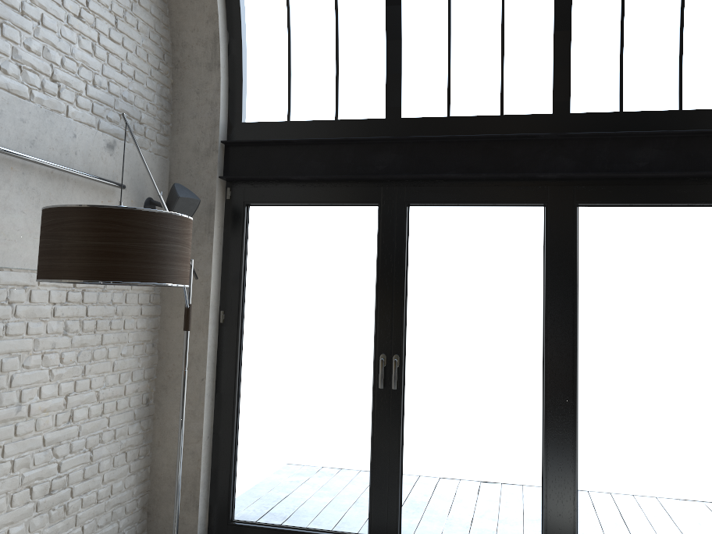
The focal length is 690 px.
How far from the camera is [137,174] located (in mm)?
4124

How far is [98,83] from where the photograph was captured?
372 centimetres

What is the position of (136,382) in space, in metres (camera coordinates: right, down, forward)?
(-1.33, 0.69, 4.22)

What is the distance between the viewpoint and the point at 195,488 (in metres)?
4.33

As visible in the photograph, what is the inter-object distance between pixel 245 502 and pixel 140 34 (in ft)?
12.0

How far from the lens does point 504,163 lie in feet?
13.4

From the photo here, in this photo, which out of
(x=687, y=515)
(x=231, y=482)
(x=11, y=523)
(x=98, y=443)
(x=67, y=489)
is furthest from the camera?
(x=687, y=515)

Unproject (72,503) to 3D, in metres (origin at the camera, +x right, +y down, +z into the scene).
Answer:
(-1.46, 1.22, 3.65)

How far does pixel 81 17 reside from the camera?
11.7 feet

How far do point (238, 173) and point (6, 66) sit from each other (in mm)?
1667

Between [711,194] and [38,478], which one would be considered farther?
[711,194]

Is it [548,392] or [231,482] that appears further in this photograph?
[231,482]

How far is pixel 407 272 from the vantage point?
14.0ft

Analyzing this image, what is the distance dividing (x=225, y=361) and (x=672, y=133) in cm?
302

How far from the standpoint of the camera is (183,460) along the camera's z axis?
14.3 ft

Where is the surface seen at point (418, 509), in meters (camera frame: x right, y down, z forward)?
(0.50, 1.93, 5.61)

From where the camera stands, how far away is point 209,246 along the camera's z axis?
14.4 feet

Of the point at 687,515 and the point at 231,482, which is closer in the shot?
the point at 231,482

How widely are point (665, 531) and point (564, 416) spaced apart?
203 centimetres

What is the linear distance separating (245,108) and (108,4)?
1108 mm

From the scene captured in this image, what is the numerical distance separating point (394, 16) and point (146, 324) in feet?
8.04

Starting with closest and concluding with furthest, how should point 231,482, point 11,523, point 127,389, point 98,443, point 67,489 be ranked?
1. point 11,523
2. point 67,489
3. point 98,443
4. point 127,389
5. point 231,482

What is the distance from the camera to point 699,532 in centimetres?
524
